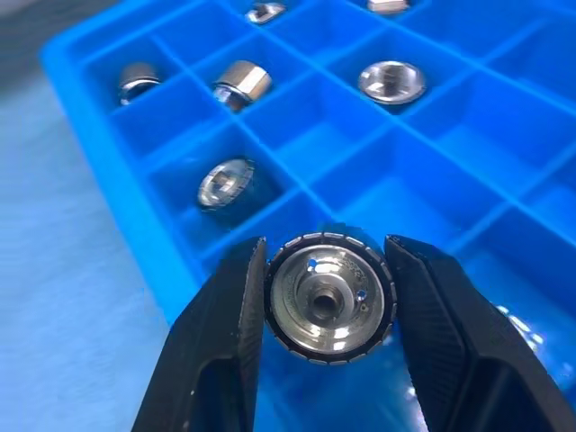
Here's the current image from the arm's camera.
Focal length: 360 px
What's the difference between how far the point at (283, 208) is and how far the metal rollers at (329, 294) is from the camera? 2.1 in
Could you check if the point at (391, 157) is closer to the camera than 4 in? no
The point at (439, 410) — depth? 2.5 in
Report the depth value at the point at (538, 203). 5.8 in
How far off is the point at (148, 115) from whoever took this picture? 7.4 in
